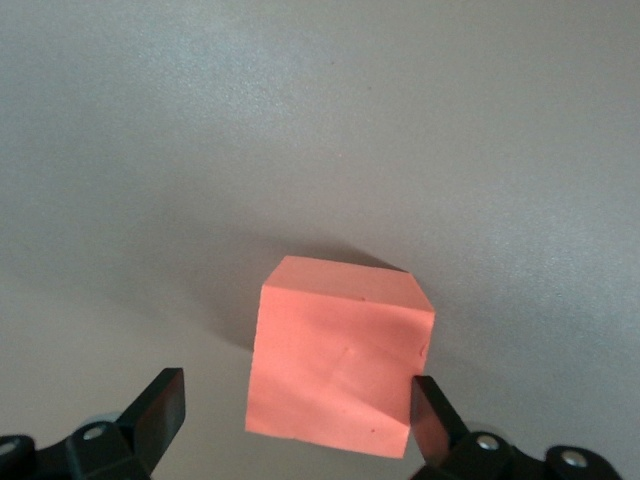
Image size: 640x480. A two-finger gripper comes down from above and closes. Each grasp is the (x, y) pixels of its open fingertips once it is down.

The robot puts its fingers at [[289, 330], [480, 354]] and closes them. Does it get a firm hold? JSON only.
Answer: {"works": false, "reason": "finger_hits_object"}

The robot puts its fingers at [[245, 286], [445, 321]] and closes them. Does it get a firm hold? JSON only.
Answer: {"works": true}

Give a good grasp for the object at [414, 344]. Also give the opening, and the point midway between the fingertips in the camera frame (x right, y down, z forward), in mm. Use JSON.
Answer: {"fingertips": [[243, 325], [432, 357]], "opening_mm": 84, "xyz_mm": [6, 43, 171]}

